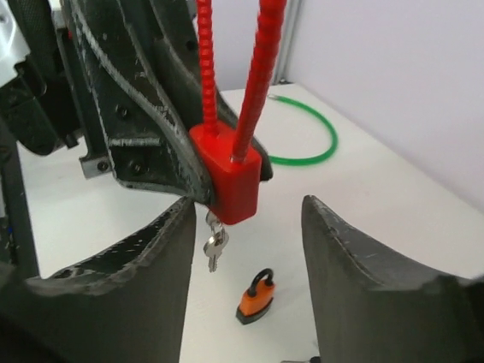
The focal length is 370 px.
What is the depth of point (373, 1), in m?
0.80
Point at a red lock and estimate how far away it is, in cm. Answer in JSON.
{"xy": [233, 176], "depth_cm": 13.4}
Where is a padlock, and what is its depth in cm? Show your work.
Pixel: (257, 297)
Edge pixels: (241, 322), (273, 275)
Apparent span = sqrt((273 - 241)^2 + (322 - 275)^2) = 57 px
Physical span ≈ 6.3 cm
Depth = focal length * physical span / apparent span = 370 * 6.3 / 57 = 40.9 cm
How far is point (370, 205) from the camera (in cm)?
64.4
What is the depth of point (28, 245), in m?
0.47
